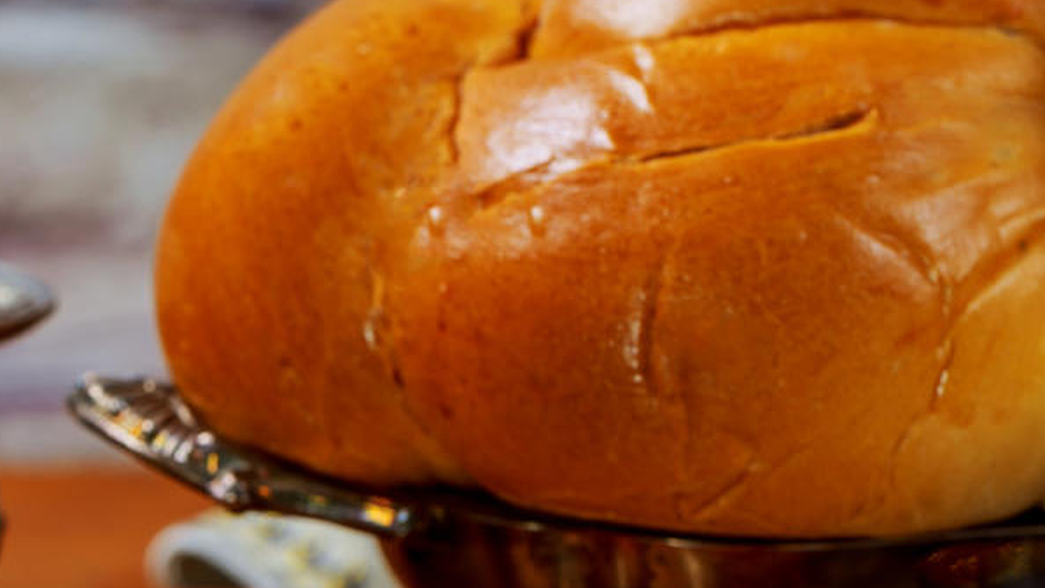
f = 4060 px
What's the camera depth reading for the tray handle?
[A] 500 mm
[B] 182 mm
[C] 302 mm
A
